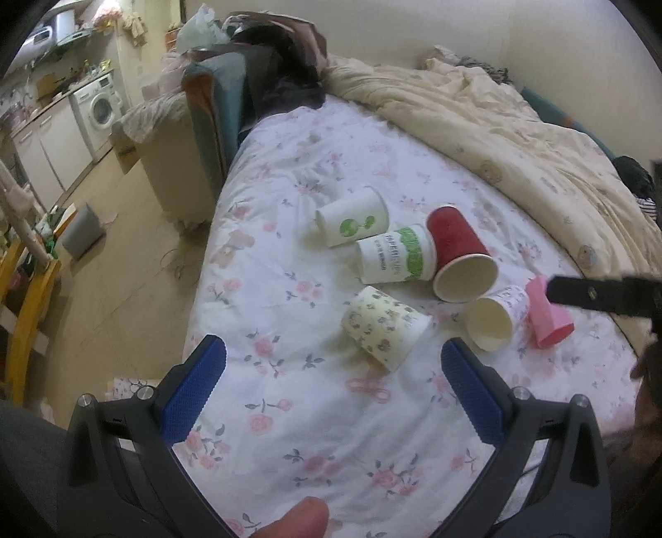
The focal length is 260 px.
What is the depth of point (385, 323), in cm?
21.9
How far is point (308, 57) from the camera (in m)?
0.835
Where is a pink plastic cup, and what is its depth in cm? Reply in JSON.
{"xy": [548, 317], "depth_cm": 24.6}
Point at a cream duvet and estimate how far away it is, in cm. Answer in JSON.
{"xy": [516, 140], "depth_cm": 59.5}
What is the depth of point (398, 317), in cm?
22.1
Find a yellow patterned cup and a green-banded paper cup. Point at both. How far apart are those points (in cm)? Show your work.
Yellow patterned cup: pixel (383, 327), depth: about 21.8 cm
Green-banded paper cup: pixel (393, 257), depth: about 27.4 cm
Offset in the image plane: about 6.8 cm
Depth offset = 27.4 - 21.8 = 5.6 cm
Straight-line distance = sqrt(offset in the image plane^2 + depth offset^2) = sqrt(6.8^2 + 5.6^2) = 8.8 cm
